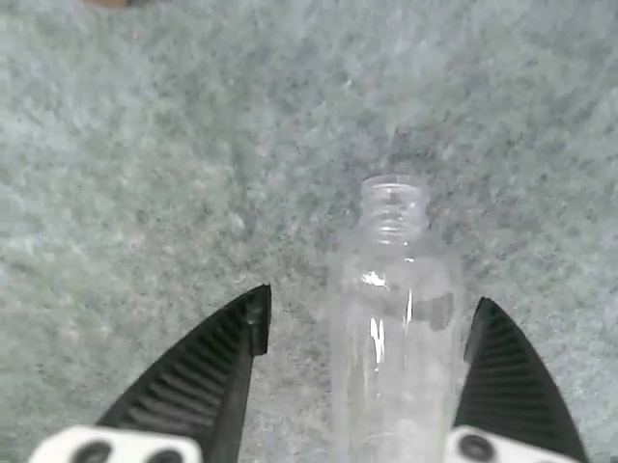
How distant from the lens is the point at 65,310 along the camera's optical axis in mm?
153

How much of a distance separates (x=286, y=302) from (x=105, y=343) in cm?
6.7

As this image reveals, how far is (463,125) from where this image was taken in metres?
0.144

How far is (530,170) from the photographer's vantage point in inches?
5.99

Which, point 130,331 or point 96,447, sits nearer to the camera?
point 96,447

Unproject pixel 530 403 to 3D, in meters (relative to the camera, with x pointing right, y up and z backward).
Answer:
(0.044, -0.035, -0.086)

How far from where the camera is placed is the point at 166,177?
14.0cm

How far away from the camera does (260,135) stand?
139 millimetres

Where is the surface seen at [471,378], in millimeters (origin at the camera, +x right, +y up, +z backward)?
(36, -32, -94)

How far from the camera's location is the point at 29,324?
154 millimetres

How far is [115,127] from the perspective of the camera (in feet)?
0.438

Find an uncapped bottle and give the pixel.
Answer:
(391, 319)

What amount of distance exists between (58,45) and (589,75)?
0.163m

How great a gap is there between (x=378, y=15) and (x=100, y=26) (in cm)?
7.9

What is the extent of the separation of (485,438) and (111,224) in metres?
0.122

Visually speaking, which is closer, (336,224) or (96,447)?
(96,447)

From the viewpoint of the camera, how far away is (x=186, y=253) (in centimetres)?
15.0

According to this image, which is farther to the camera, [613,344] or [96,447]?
[613,344]
